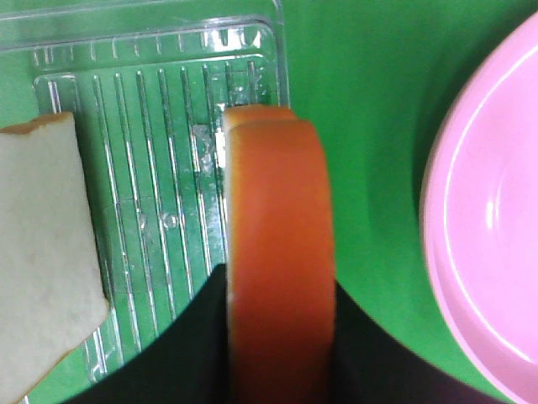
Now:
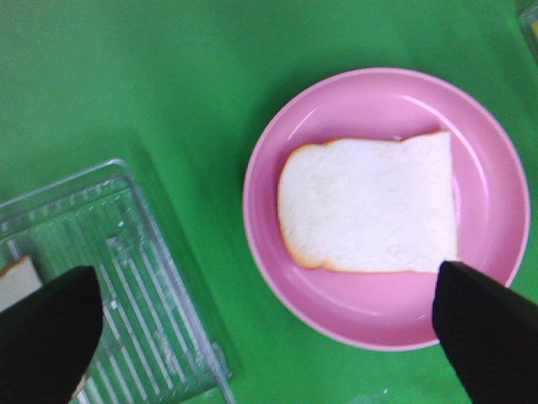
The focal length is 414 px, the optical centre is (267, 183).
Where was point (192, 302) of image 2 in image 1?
hidden
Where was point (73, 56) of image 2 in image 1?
out of view
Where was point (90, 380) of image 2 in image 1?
[115, 311]
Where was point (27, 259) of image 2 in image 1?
[69, 118]
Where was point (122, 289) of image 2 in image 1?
[194, 204]
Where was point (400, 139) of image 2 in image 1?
out of view
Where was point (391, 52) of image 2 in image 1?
out of view
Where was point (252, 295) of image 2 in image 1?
[376, 276]
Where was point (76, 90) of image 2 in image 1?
out of view
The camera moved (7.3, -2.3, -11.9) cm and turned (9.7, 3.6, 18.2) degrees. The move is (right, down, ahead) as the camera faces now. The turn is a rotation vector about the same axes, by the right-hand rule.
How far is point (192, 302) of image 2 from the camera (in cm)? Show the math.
Match in image 1: hidden, so can't triangulate
Depth by eye ≈ 32.6 cm
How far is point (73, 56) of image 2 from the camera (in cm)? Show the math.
Match in image 1: out of view, so can't triangulate
Depth by eye ≈ 32.4 cm
